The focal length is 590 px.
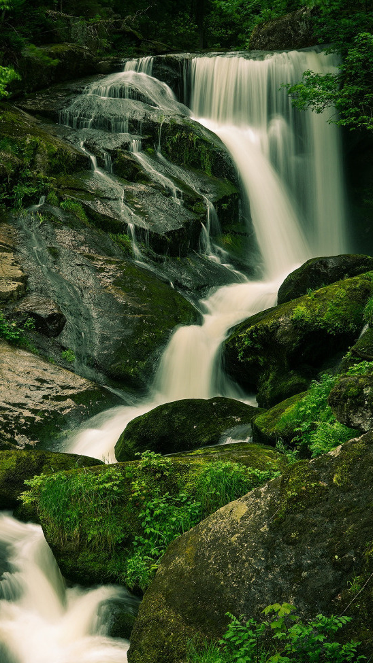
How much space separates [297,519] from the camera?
364 centimetres

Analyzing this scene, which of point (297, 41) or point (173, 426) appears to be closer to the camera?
point (173, 426)

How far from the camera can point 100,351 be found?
33.9ft

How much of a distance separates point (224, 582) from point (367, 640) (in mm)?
926

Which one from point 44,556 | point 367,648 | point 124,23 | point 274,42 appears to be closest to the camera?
point 367,648

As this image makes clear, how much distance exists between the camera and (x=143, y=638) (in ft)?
12.4

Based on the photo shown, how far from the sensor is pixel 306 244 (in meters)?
15.0

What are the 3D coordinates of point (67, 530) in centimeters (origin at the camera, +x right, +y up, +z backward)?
(-108, -181, -534)

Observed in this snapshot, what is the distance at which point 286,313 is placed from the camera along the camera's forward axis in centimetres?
847

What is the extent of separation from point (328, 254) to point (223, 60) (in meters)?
7.19

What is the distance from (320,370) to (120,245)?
5.60 meters

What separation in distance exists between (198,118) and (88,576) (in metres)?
14.9

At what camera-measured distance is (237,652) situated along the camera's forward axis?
3.28 m

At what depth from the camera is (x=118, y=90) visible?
55.5ft

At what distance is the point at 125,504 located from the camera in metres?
5.38

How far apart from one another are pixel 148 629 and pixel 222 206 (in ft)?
37.8

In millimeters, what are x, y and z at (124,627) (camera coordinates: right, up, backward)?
(-494, -2354, -4641)

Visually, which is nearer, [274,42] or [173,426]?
[173,426]

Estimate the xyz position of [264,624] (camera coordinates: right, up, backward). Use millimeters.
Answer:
(442, -1663, -3296)

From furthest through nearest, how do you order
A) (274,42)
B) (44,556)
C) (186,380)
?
(274,42) > (186,380) > (44,556)

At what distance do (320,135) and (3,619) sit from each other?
47.8 ft

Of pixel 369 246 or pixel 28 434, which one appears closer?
pixel 28 434

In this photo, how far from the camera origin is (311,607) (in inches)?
130
